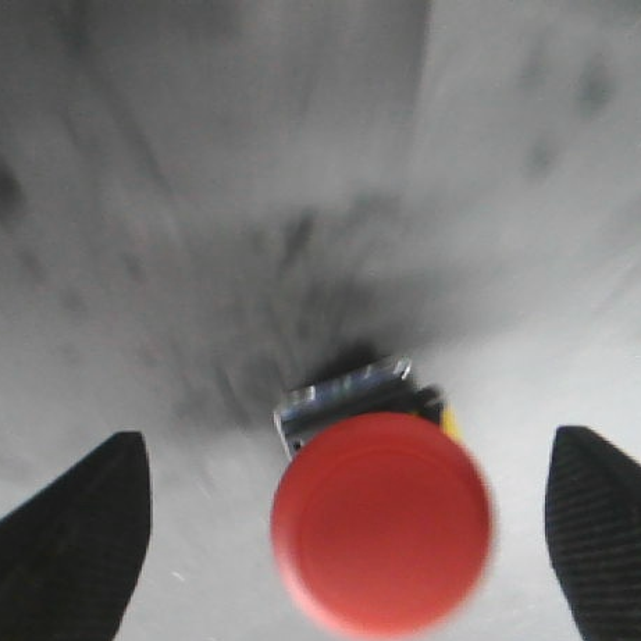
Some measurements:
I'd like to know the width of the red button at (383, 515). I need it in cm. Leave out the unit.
3.7

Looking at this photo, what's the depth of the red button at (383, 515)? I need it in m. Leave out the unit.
0.111

